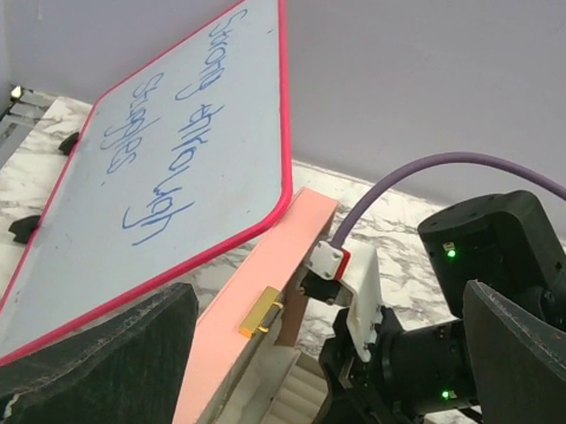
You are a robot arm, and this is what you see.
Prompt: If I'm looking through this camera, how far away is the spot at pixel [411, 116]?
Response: That's 72.4 cm.

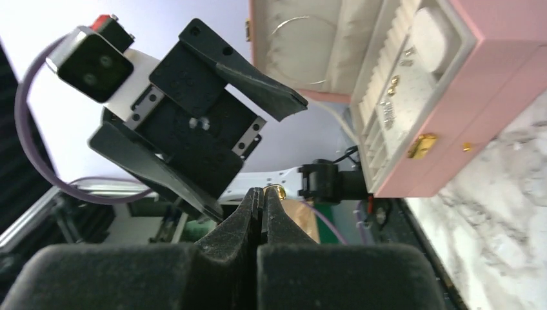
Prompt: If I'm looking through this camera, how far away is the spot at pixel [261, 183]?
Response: That's 57.3 cm.

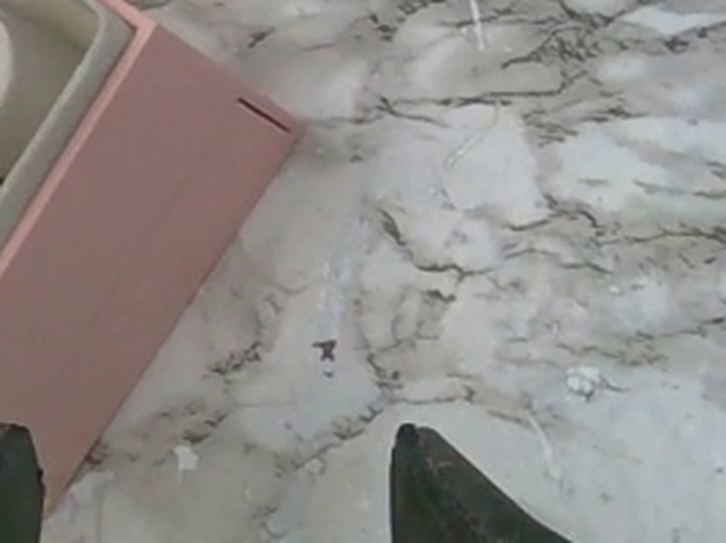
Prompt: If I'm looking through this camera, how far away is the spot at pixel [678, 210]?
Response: That's 26.7 cm.

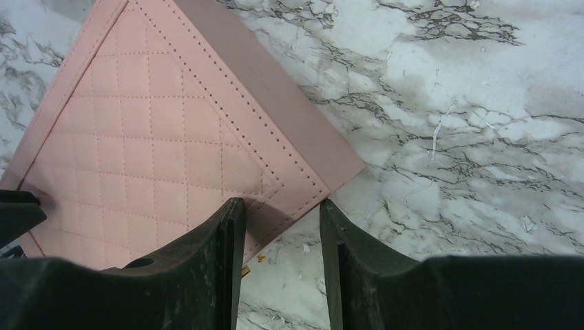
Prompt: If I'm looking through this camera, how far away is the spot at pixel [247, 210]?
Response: That's 14.8 cm.

